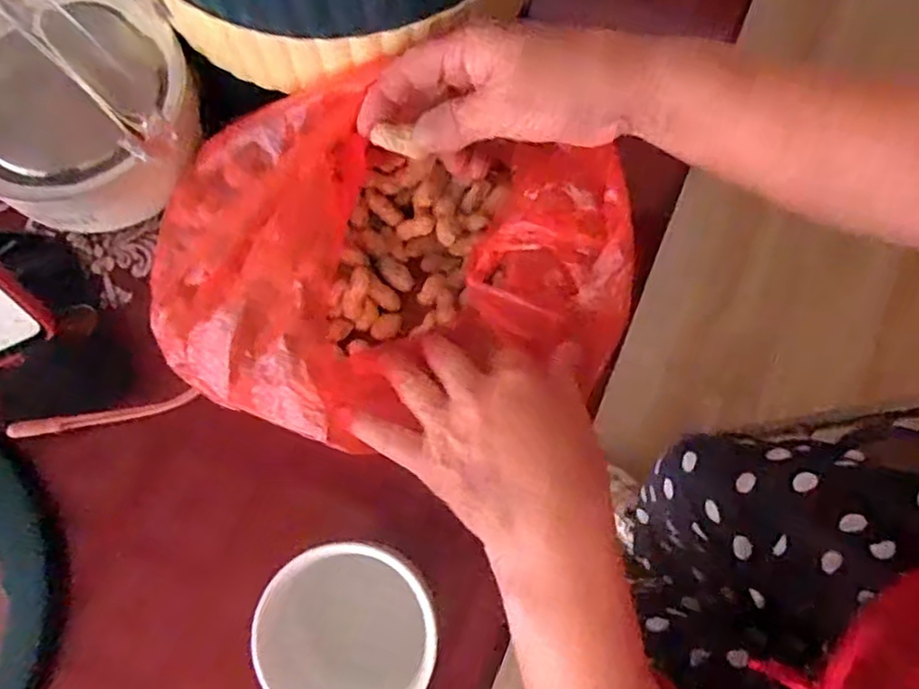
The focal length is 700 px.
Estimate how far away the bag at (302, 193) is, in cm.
37.6
